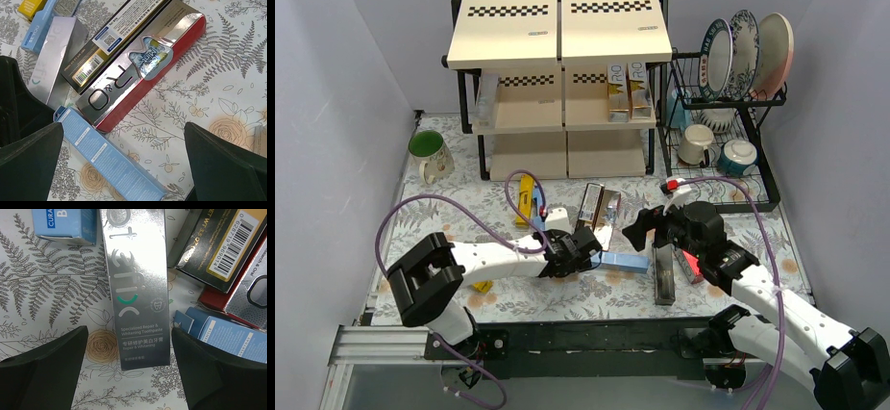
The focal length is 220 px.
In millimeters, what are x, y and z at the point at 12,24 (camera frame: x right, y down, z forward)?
(-230, -143, 406)

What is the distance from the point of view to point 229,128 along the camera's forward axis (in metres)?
0.26

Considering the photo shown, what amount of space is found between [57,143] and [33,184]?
0.125 feet

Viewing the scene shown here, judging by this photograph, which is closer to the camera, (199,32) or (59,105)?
(199,32)

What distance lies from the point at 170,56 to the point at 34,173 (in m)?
0.21

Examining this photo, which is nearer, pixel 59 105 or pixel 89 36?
pixel 59 105

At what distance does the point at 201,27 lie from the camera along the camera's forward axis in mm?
274

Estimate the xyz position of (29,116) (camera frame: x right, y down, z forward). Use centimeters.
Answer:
(-12.0, 1.9, 24.9)

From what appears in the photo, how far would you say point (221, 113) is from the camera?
26.5 centimetres

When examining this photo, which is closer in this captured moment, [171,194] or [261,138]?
[261,138]

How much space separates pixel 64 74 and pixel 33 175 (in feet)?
0.68

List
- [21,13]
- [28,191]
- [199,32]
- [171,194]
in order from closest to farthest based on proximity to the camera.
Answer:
[28,191] < [171,194] < [199,32] < [21,13]

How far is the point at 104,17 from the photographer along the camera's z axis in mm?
350

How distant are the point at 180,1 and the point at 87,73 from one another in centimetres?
14.6

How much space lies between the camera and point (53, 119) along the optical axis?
286mm

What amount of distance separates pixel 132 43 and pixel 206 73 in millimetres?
102

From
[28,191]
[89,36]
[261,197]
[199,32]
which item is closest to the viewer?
[261,197]

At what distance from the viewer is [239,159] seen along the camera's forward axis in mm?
86

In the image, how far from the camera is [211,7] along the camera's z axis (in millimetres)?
304

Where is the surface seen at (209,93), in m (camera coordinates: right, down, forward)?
(0.093, -0.009, 0.275)

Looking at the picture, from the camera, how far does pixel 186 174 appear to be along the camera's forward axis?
0.846 ft

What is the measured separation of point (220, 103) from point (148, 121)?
0.09m

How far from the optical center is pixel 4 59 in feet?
0.63
